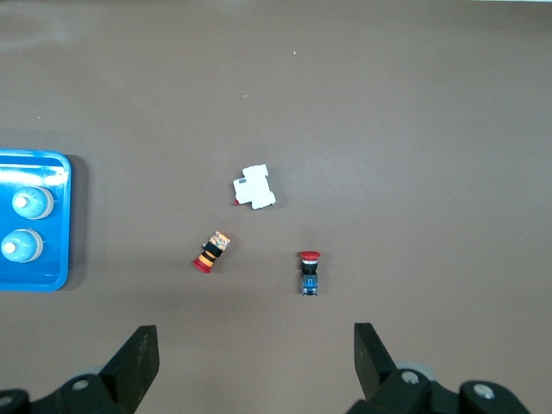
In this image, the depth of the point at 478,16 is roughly 645 mm.
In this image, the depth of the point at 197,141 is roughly 647 mm.
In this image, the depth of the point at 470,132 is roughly 649 mm.
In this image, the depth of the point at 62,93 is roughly 644 mm.
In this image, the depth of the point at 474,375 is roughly 655 mm.
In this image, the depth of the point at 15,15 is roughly 642 mm.
